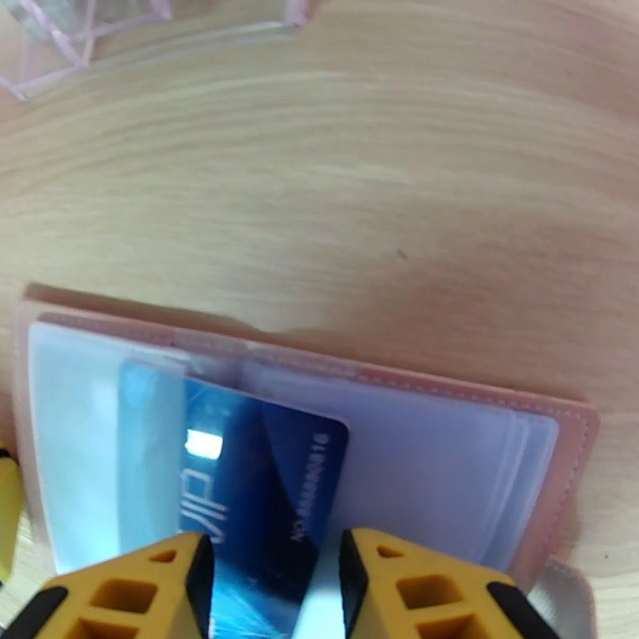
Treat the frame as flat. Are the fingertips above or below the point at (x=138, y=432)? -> below
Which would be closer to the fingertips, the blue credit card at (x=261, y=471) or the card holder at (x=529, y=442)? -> blue credit card
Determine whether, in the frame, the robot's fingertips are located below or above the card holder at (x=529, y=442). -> below
